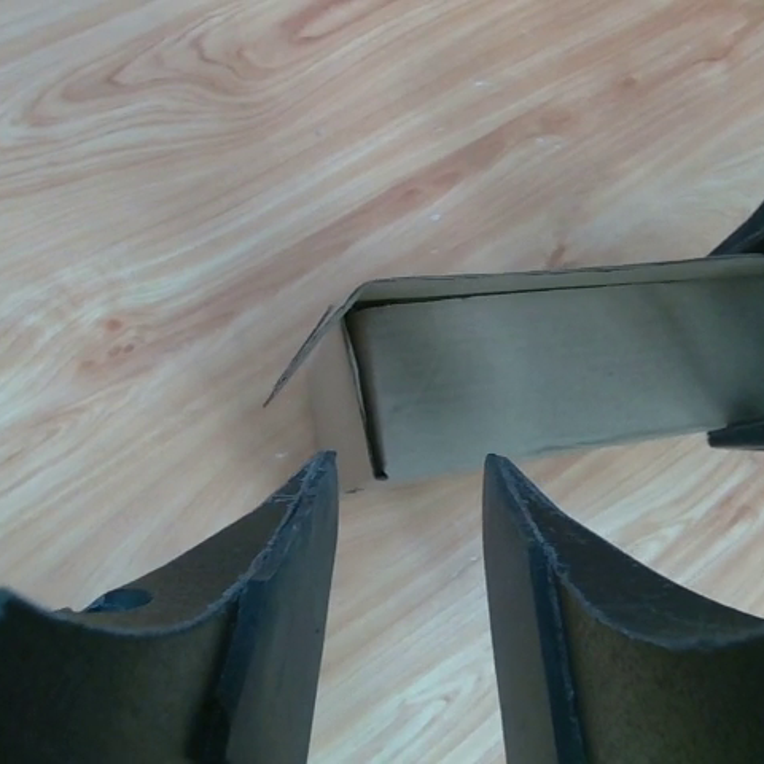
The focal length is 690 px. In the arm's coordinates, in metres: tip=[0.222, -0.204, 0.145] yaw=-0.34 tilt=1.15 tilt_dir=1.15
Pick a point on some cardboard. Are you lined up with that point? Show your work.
Cardboard: at (513, 365)
Where the gripper would land if lowered straight down: (383, 487)
Gap right in the image: about 0.036 m
Gap up in the image: about 0.036 m
Image right, in the arm's axes = (cos(yaw), sin(yaw)) = (cos(-0.34), sin(-0.34)) = (0.943, -0.333)
Image up, in the arm's axes = (-sin(yaw), cos(yaw)) = (0.333, 0.943)
Move = gap right * image right + gap up * image up = 0.036 * (0.943, -0.333) + 0.036 * (0.333, 0.943) = (0.046, 0.022) m
Goal = tip + move = (0.222, -0.204) + (0.046, 0.022) = (0.268, -0.182) m
Length of the move = sqrt(0.046^2 + 0.022^2) = 0.051 m
Lined up (within 0.02 m)? 0.051 >= 0.02, so no
